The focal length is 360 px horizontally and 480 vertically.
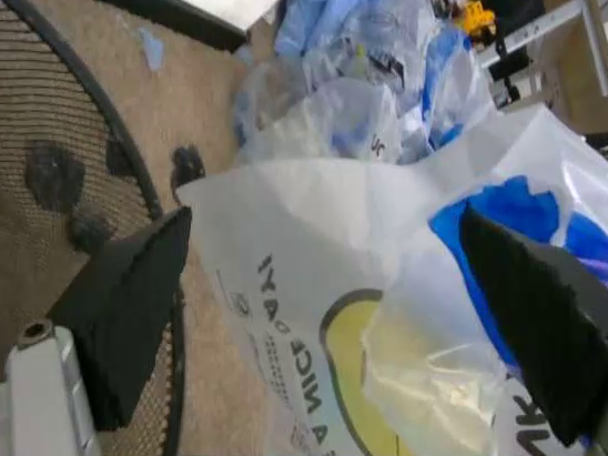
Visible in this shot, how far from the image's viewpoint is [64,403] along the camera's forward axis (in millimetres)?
62

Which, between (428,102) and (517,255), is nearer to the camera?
(517,255)

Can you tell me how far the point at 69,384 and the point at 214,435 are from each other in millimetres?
458

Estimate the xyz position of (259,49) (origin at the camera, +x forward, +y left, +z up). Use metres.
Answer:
(0.780, 0.098, 0.294)

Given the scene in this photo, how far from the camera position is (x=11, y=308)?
329 millimetres

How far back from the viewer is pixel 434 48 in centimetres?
79.6

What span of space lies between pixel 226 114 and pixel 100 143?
25.0 cm

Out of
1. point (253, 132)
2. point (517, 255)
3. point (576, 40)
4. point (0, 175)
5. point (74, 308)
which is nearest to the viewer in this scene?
point (74, 308)

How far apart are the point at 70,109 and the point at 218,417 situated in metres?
0.347

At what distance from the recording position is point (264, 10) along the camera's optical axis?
63.8cm

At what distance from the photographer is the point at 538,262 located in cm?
9.4

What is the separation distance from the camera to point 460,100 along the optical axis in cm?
85.2

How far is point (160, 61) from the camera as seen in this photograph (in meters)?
0.538

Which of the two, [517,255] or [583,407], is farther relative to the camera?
[517,255]

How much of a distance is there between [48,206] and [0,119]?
7.7 cm

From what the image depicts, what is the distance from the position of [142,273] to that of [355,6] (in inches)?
33.87

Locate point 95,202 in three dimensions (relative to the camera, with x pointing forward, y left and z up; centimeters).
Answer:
(41.6, 24.5, 2.3)

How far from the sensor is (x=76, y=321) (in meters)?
0.074

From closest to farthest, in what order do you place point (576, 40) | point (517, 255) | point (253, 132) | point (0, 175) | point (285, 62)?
point (517, 255) < point (0, 175) < point (253, 132) < point (285, 62) < point (576, 40)

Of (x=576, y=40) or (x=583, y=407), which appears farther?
(x=576, y=40)

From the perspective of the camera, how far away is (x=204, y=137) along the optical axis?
23.12 inches

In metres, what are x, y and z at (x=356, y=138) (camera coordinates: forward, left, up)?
(0.664, -0.098, 0.125)

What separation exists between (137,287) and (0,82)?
0.398 meters
